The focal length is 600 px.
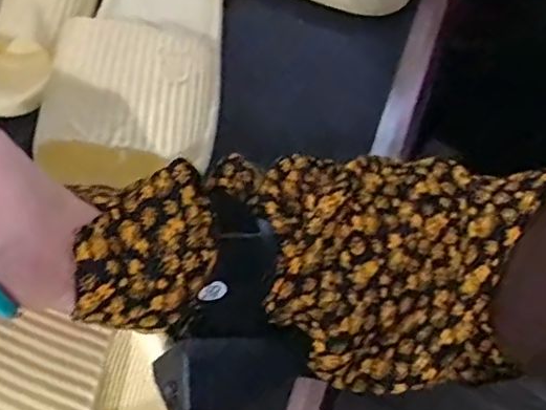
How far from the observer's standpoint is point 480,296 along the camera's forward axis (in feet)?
0.979

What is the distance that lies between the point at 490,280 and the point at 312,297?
8.1 cm

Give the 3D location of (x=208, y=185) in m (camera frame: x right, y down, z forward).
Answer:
(-0.035, -0.011, 0.316)

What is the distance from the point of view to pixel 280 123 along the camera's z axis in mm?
439

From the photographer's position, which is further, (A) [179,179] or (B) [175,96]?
(B) [175,96]

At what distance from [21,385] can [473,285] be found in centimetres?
20.8

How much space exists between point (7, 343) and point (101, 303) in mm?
54

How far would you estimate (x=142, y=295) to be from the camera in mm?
240

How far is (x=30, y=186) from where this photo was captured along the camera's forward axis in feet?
0.732

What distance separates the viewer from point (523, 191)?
0.308 m

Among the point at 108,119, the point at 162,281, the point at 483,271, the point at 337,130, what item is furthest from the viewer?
the point at 337,130

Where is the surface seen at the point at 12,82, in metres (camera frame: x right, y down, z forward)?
(-0.175, -0.082, 0.375)

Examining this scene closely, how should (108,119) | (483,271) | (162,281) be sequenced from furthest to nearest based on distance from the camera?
(108,119) → (483,271) → (162,281)

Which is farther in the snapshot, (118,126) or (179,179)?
(118,126)

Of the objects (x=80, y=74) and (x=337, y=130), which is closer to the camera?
(x=80, y=74)

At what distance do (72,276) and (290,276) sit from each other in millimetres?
102

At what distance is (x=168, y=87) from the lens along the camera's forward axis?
34.7cm

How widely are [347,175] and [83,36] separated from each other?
176 mm

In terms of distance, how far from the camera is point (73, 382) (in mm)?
262

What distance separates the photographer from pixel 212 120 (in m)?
0.376

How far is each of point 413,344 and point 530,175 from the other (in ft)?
0.331

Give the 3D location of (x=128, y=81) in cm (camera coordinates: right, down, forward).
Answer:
(-8.4, -7.2, 33.5)

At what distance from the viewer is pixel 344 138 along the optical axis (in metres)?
0.441
